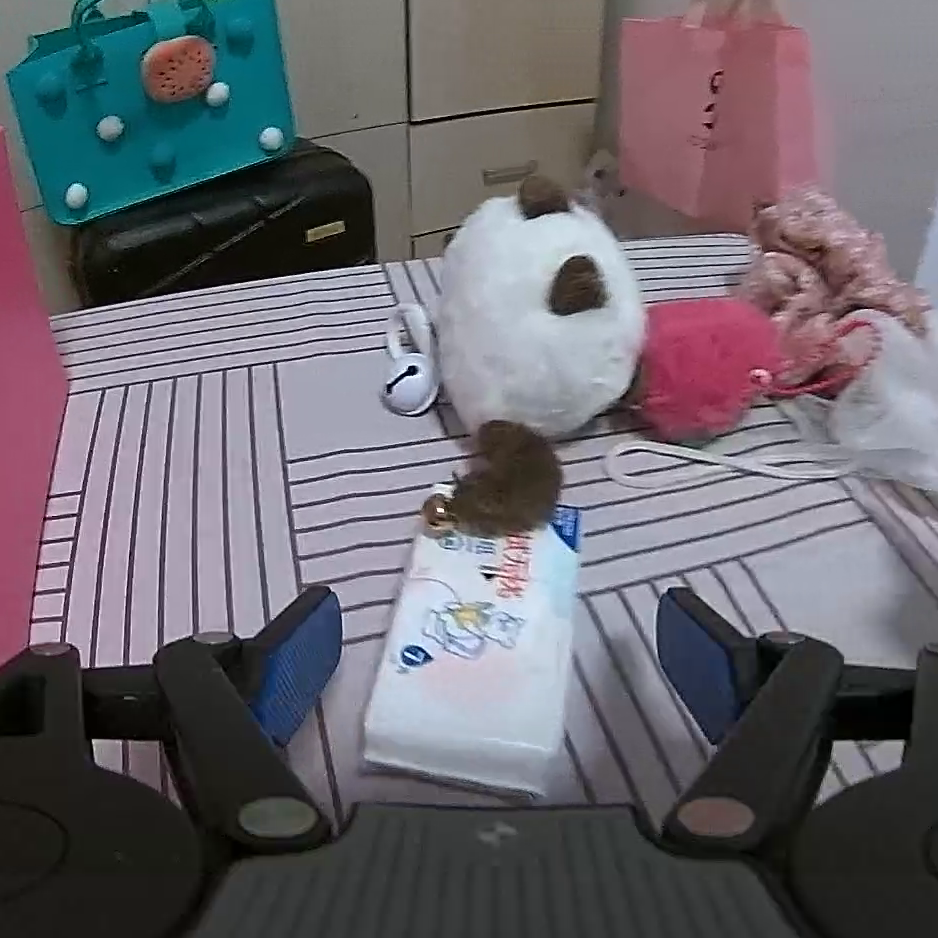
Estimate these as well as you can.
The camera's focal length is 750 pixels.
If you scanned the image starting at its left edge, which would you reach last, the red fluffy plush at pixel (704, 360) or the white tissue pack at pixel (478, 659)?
the red fluffy plush
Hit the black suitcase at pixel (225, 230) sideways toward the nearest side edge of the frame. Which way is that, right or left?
left
